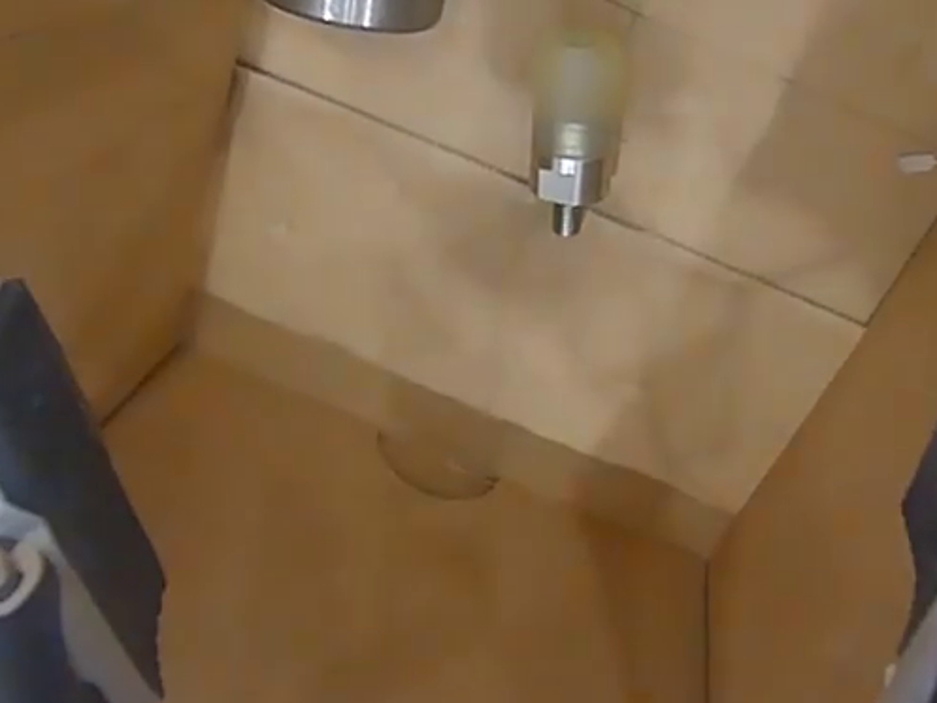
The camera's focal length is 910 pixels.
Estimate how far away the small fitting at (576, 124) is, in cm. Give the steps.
Real size: about 5.9 cm
Edge pixels: (570, 235), (582, 39)
Size in the image = sqrt((582 - 570)^2 + (235 - 39)^2) = 196 px
Depth = focal length * real size / size in the image = 910 * 5.9 / 196 = 27.4 cm
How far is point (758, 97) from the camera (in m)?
0.265
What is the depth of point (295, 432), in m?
0.322
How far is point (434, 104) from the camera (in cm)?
28.4
